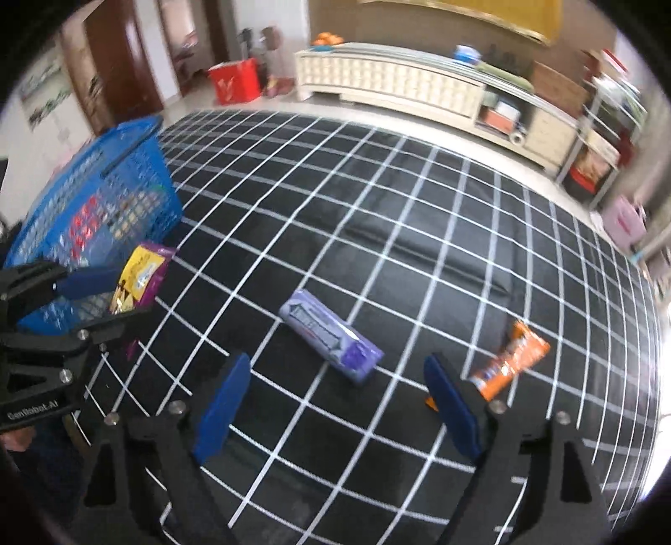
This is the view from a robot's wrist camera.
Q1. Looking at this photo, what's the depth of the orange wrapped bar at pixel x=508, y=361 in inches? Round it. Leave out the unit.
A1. 6

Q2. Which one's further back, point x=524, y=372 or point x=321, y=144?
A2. point x=321, y=144

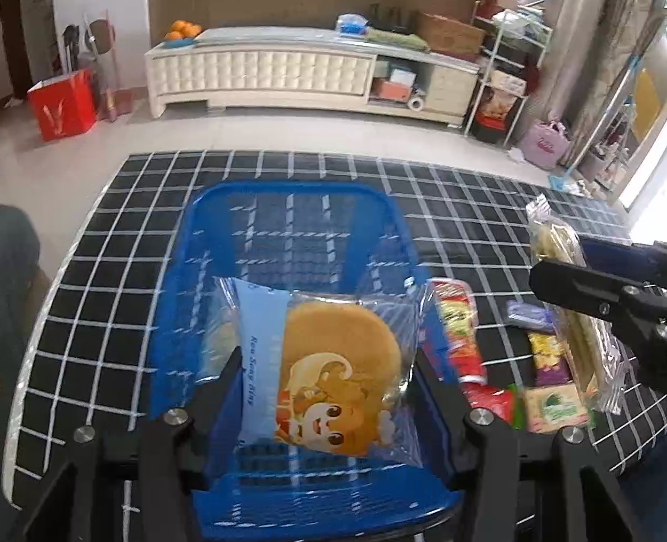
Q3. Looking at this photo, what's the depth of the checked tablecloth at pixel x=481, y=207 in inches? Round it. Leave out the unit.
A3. 20

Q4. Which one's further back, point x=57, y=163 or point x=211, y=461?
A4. point x=57, y=163

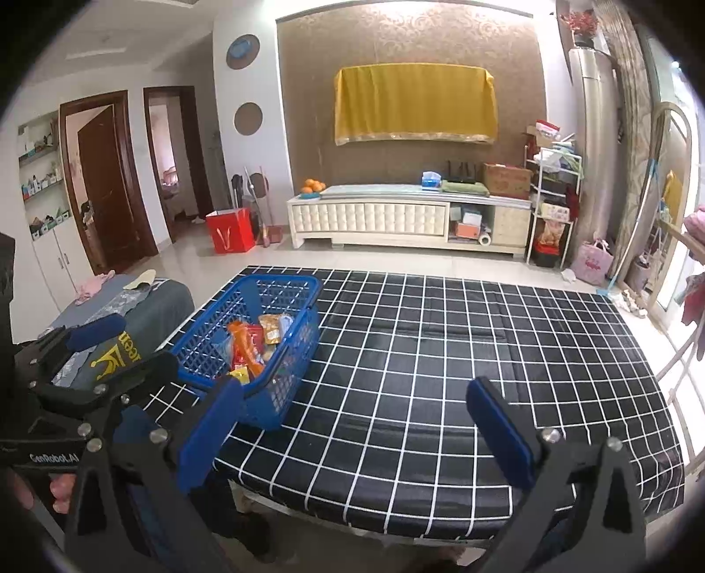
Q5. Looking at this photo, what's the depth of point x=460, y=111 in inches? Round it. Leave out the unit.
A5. 56

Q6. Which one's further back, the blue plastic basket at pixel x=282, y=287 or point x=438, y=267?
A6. point x=438, y=267

